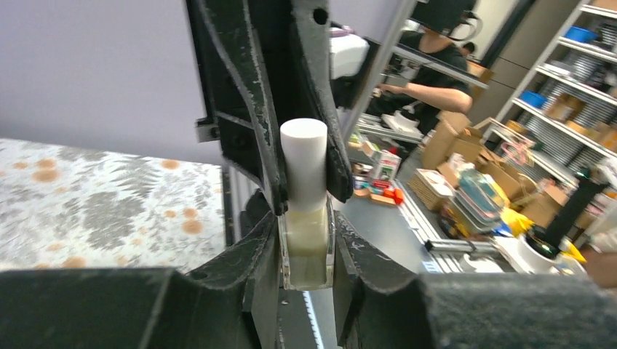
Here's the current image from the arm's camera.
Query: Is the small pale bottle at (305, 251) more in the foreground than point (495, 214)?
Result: yes
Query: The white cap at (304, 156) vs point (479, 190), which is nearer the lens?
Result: The white cap at (304, 156), it seems.
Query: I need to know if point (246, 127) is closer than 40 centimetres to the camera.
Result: yes
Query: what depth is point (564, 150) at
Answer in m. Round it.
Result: Around 3.56 metres.
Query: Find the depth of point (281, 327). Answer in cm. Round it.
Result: Maybe 52 centimetres.
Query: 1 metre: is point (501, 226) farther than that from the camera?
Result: yes
